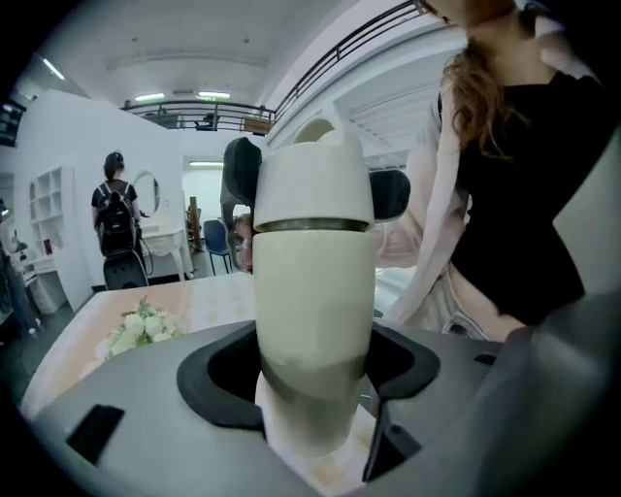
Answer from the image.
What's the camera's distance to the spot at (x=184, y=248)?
Around 1.69 meters
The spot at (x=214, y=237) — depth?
Around 1.93 meters
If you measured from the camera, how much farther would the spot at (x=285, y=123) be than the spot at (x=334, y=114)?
Around 0.93 meters
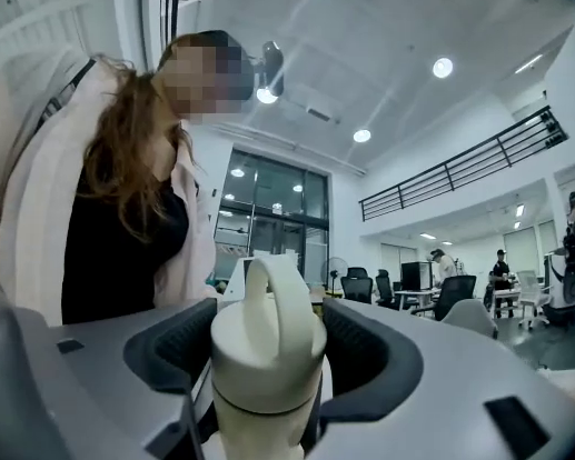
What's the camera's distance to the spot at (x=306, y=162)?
Around 5.47 meters
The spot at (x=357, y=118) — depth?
Around 4.37 meters
